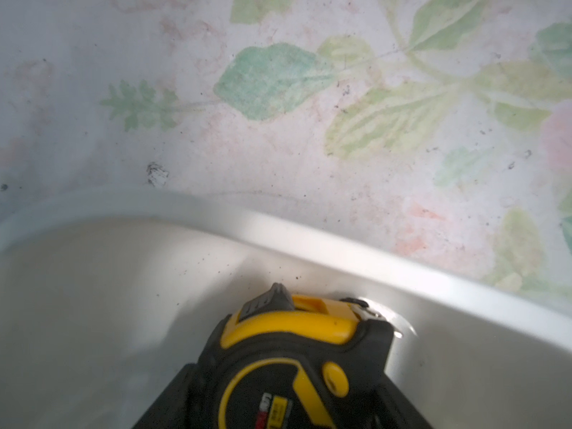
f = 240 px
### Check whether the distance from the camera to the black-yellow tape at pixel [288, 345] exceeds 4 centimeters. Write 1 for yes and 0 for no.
1

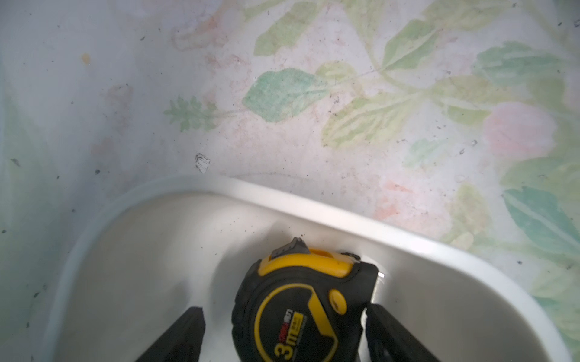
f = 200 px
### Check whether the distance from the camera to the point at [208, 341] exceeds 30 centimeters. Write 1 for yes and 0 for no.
0

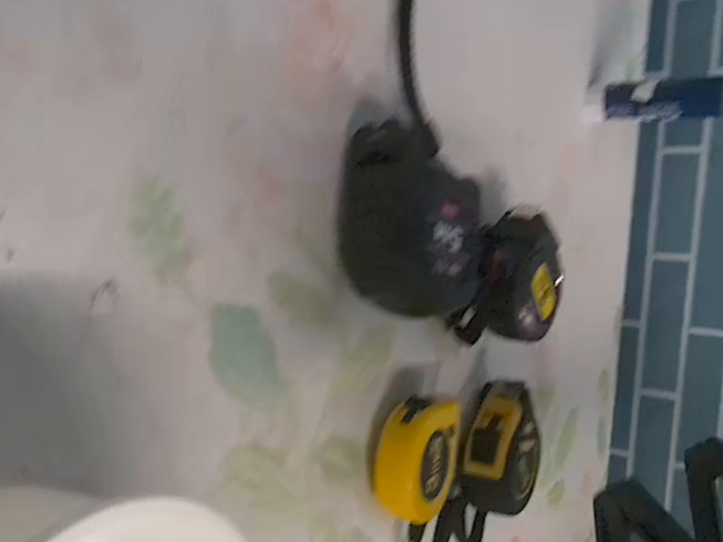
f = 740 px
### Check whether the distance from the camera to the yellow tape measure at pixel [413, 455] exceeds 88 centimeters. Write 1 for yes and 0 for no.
0

